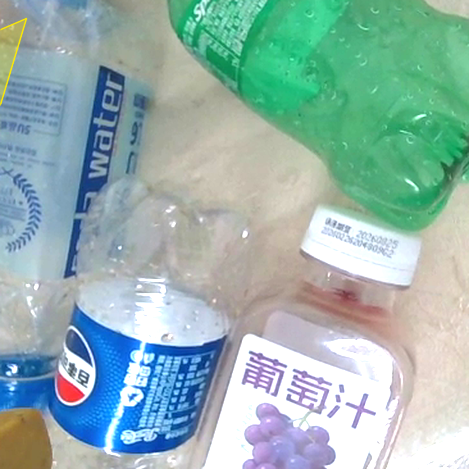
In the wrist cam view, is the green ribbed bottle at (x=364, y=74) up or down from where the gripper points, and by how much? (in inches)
up 2.1 inches
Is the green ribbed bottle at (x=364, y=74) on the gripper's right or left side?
right
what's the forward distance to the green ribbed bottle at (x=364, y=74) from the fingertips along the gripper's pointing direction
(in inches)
2.9 inches
